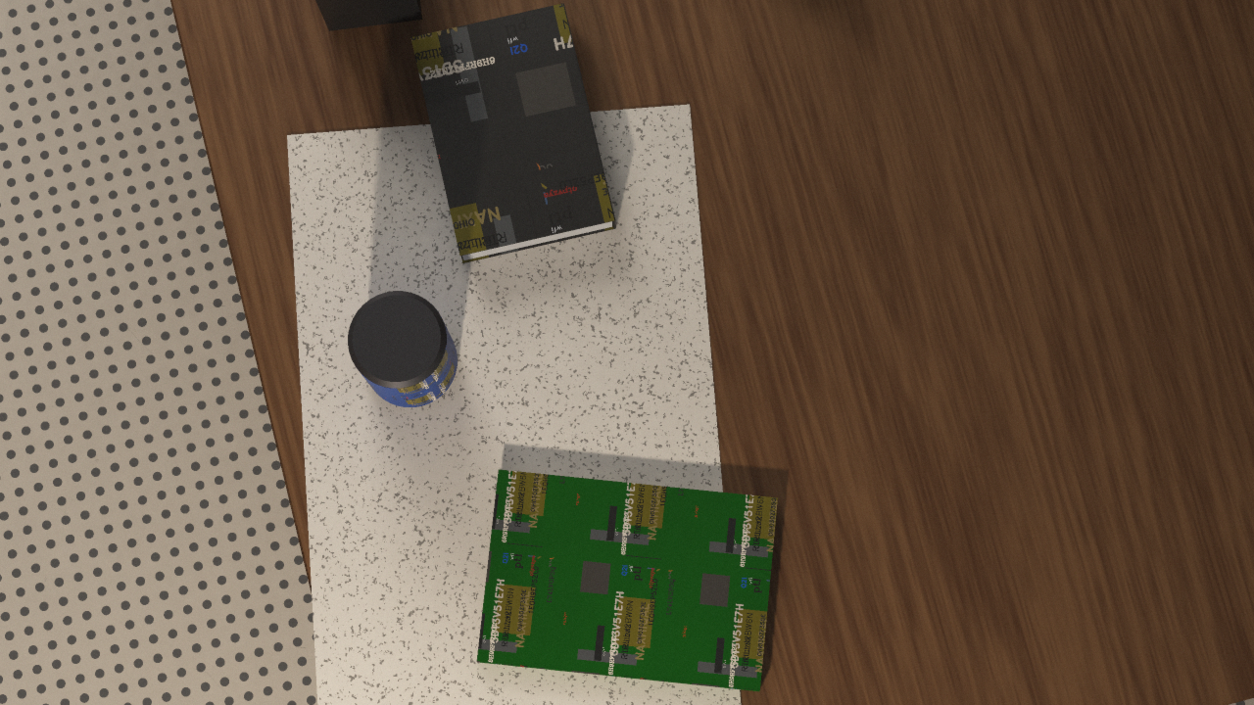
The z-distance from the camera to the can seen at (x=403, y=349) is 1.7 m.
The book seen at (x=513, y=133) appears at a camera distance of 1.8 m.
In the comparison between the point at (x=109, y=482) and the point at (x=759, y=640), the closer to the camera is the point at (x=759, y=640).
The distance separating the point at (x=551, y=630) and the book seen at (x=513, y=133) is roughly 0.4 m.
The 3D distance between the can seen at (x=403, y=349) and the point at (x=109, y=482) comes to 0.8 m.
